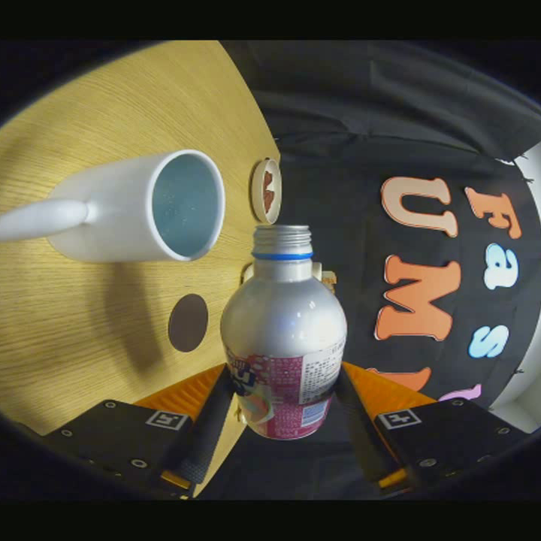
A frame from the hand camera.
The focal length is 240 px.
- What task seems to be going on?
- pouring from a bottle
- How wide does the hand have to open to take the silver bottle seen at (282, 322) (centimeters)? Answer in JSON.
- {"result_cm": 6.4}
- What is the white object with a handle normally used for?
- holding drinks
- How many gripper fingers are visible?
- two
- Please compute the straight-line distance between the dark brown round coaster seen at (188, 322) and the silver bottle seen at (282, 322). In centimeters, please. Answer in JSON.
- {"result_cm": 26.0}
